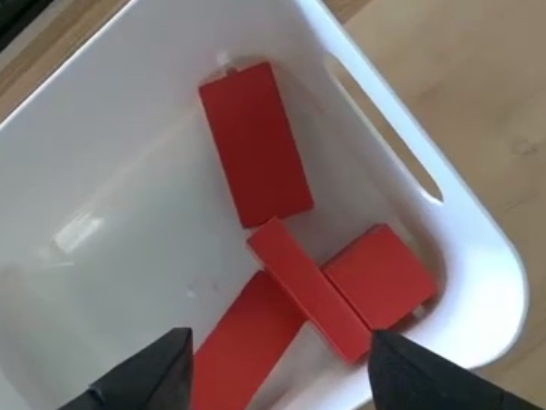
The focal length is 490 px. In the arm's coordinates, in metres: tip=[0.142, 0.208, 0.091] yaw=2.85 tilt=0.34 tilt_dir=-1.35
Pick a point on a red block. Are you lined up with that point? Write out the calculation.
Red block: pixel (249, 123)
Where the gripper would land: (304, 308)
Gap right in the image ≈ -0.023 m
Gap up in the image ≈ 0.073 m
Image right, in the arm's axes = (cos(yaw), sin(yaw)) = (cos(2.85), sin(2.85)) = (-0.958, 0.287)
Image up, in the arm's axes = (-sin(yaw), cos(yaw)) = (-0.287, -0.958)
Move = gap right × image right + gap up × image up = -0.023 × (-0.958, 0.287) + 0.073 × (-0.287, -0.958) = (0.001, -0.077) m
Goal = tip + move = (0.142, 0.208) + (0.001, -0.077) = (0.143, 0.131) m
Distance to move = √(0.001² + (-0.077)²) = 0.077 m
Lined up (within 0.02 m)? 0.077 ≥ 0.02, so no
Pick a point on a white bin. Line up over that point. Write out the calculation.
White bin: pixel (69, 250)
Where the gripper would land: (304, 308)
Gap right in the image ≈ -0.111 m
Gap up in the image ≈ 0.022 m
Image right, in the arm's axes = (cos(yaw), sin(yaw)) = (cos(2.85), sin(2.85)) = (-0.958, 0.287)
Image up, in the arm's axes = (-sin(yaw), cos(yaw)) = (-0.287, -0.958)
Move = gap right × image right + gap up × image up = -0.111 × (-0.958, 0.287) + 0.022 × (-0.287, -0.958) = (0.100, -0.053) m
Goal = tip + move = (0.142, 0.208) + (0.100, -0.053) = (0.242, 0.155) m
Distance to move = √(0.100² + (-0.053)²) = 0.113 m
Lined up before the move (within 0.02 m)? 0.113 ≥ 0.02, so no
